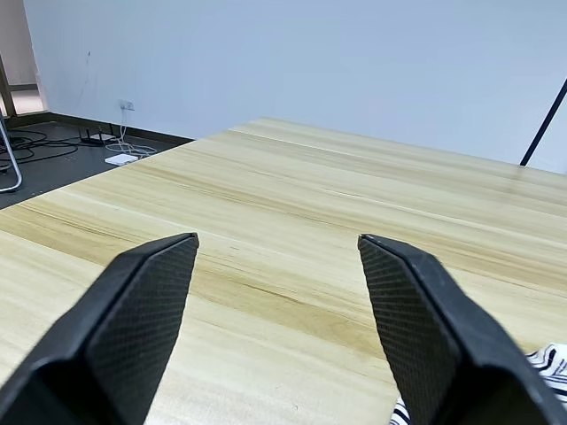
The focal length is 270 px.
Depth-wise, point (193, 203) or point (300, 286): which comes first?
point (300, 286)
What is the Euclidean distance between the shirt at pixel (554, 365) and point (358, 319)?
about 137 mm
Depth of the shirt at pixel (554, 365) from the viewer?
about 186 mm
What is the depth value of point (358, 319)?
about 212 mm
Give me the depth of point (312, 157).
about 560 mm
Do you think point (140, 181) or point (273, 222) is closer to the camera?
point (273, 222)
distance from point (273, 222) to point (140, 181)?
about 199 mm
